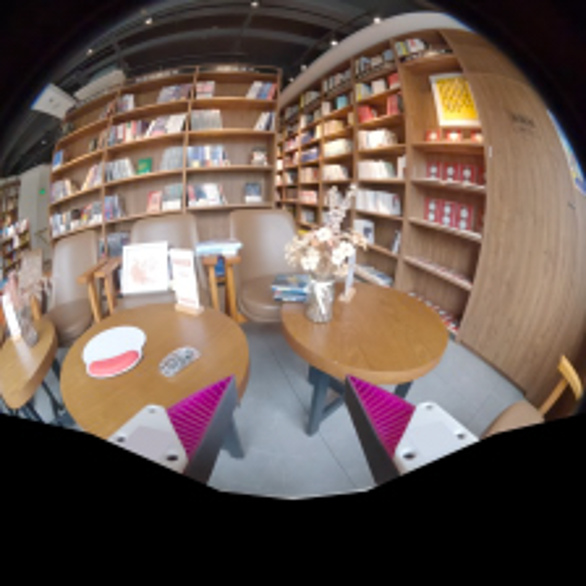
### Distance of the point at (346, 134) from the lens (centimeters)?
251.4 cm.

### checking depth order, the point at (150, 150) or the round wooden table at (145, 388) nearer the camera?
The round wooden table at (145, 388).

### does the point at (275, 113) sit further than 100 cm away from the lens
Yes.

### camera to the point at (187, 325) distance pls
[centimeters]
65.6 cm.

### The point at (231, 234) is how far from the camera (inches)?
51.7 in.

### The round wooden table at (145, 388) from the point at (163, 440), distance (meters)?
0.461 m.

